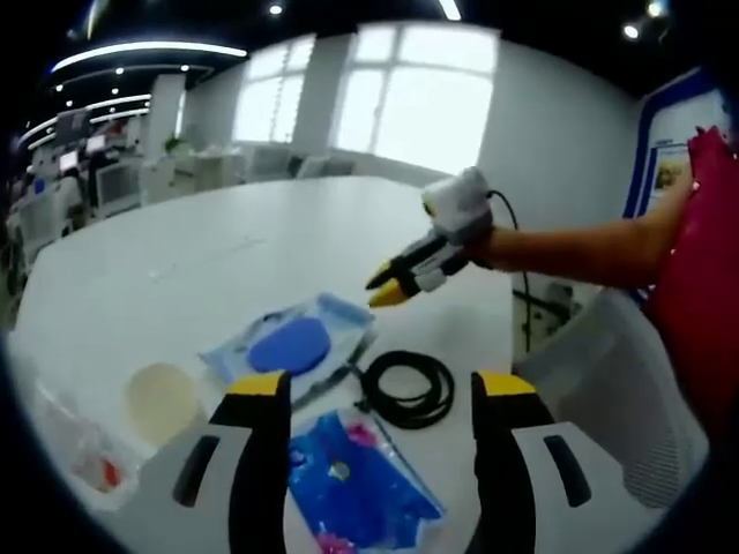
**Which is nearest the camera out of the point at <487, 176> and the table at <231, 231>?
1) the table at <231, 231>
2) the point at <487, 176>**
1

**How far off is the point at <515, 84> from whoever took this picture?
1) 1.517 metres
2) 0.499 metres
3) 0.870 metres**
1

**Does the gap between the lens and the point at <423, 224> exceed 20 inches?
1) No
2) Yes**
2

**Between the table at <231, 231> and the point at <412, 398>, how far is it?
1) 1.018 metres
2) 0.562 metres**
2

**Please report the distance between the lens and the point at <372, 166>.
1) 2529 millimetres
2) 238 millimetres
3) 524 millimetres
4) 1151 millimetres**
1

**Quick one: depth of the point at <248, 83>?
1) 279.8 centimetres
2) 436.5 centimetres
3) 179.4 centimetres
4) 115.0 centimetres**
1

